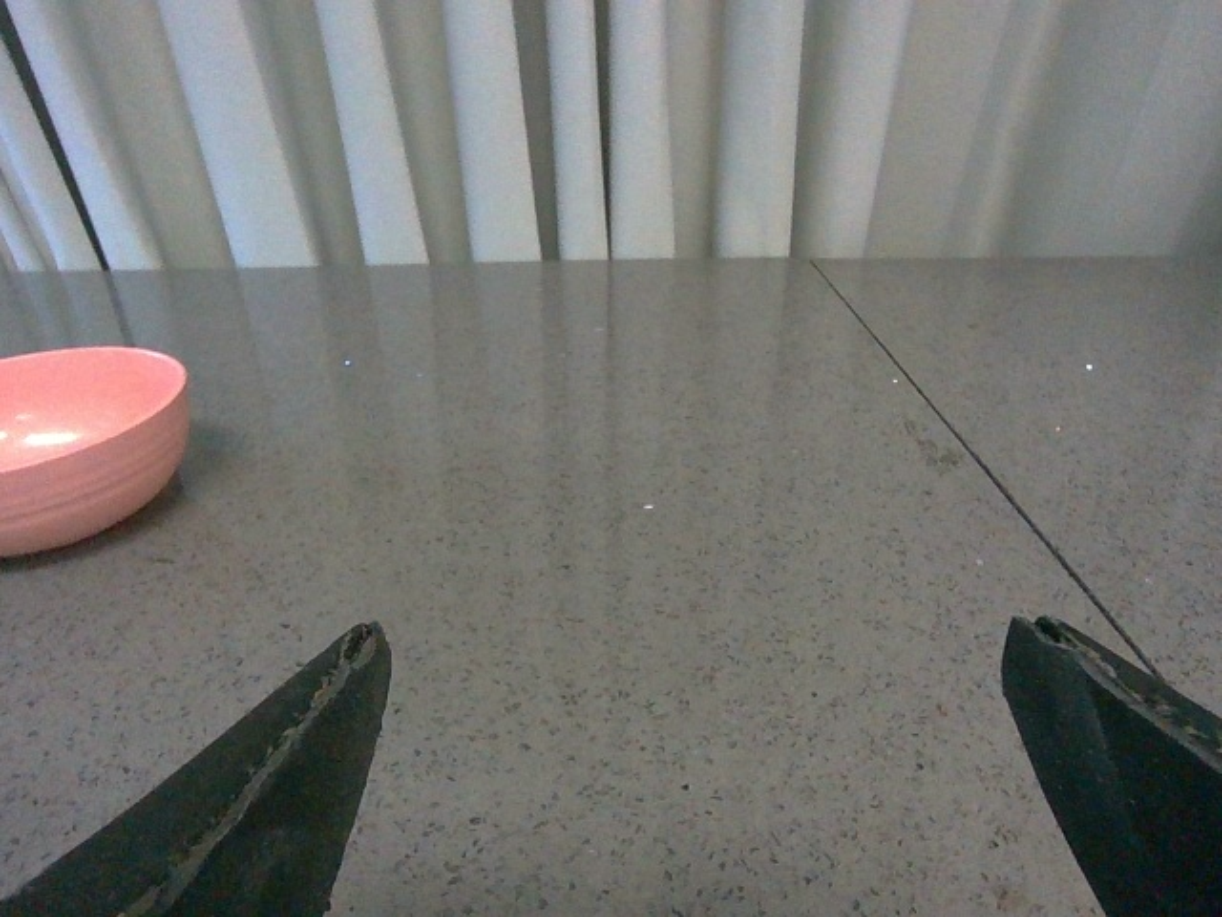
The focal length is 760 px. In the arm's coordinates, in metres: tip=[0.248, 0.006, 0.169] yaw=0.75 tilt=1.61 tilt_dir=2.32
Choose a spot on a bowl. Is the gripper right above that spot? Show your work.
Bowl: at (83, 463)
Going straight down, the gripper lands: below the image
Gap right in the image ≈ -0.214 m
Gap up in the image ≈ 0.178 m
Image right, in the arm's axes = (cos(yaw), sin(yaw)) = (cos(0.75), sin(0.75)) = (0.732, 0.682)
Image up, in the arm's axes = (-sin(yaw), cos(yaw)) = (-0.682, 0.732)
Move = gap right × image right + gap up × image up = -0.214 × (0.732, 0.682) + 0.178 × (-0.682, 0.732) = (-0.278, -0.016) m
New position = tip + move = (0.248, 0.006) + (-0.278, -0.016) = (-0.030, -0.010) m
Distance to move = √((-0.278)² + (-0.016)²) = 0.278 m
Lined up (within 0.02 m)? 0.278 ≥ 0.02, so no
